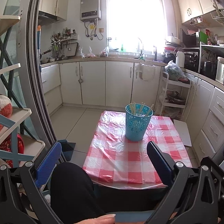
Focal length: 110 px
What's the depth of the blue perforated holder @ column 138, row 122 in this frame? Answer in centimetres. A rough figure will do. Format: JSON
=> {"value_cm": 44}
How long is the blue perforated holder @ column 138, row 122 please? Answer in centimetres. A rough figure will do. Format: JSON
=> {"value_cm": 19}
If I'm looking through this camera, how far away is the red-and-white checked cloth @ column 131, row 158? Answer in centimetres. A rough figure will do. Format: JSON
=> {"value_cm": 42}
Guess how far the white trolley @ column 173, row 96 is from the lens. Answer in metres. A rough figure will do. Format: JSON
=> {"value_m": 1.09}
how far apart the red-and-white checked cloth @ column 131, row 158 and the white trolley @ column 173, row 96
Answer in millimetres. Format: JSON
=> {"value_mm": 1071}
